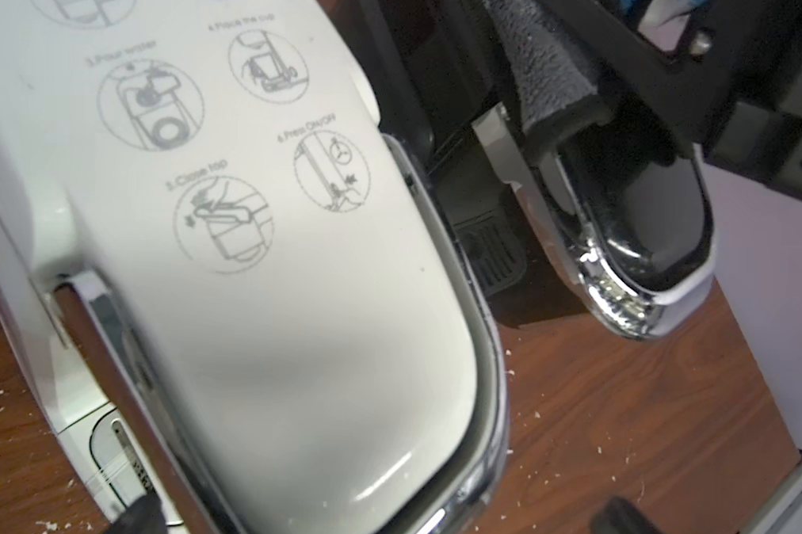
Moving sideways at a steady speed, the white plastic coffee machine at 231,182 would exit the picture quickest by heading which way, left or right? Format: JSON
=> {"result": "left"}
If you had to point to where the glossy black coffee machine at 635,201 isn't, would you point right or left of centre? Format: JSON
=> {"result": "left"}
